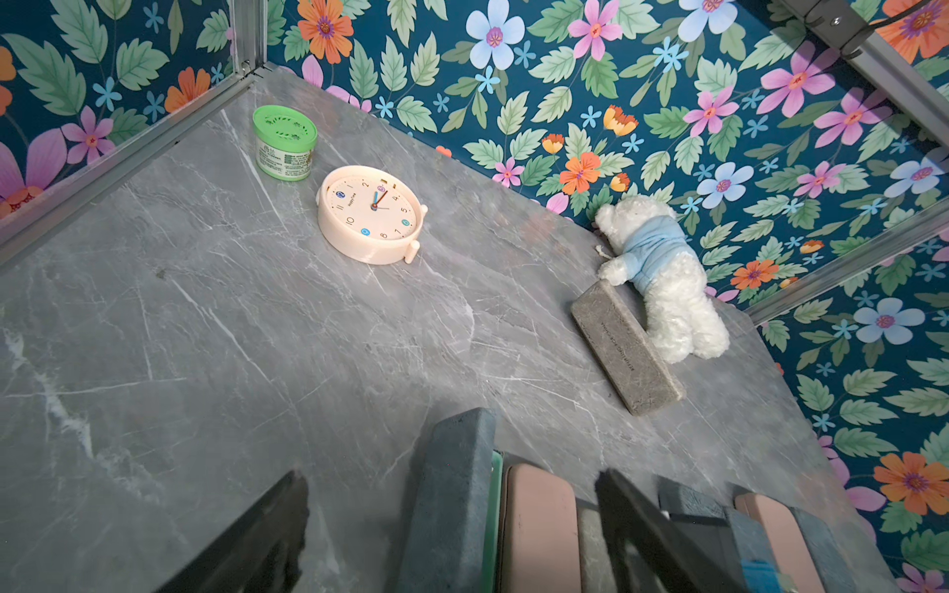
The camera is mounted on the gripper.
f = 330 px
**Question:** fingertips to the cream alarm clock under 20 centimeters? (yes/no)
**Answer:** no

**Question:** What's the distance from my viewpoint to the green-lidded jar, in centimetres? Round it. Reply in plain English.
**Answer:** Along the camera's viewing axis, the green-lidded jar is 39 centimeters out.

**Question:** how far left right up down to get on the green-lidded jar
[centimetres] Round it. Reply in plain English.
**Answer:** To line the gripper up with the green-lidded jar, it should move 20 centimeters left and 8 centimeters up.

